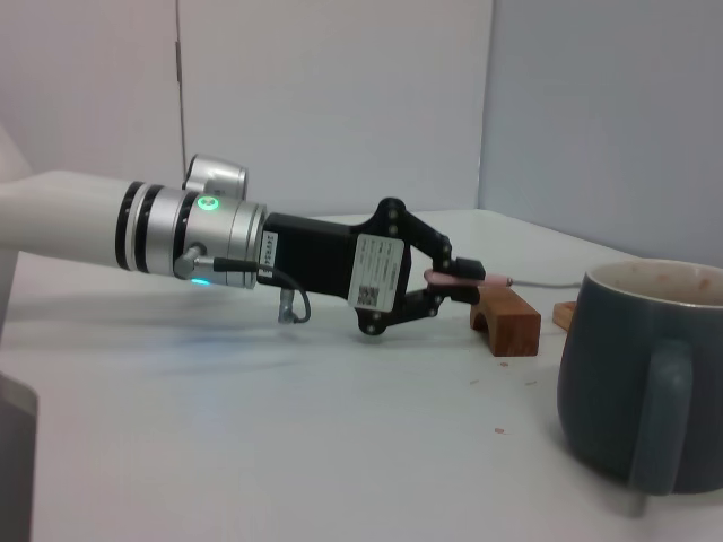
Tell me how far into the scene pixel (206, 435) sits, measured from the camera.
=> 341 millimetres.
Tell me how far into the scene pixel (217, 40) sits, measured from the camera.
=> 808 millimetres.
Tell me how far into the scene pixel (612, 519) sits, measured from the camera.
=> 285 millimetres.
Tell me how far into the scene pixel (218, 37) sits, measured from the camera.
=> 808 millimetres.
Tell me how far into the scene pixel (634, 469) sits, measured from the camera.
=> 272 millimetres.
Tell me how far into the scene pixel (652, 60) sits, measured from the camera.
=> 700 millimetres.
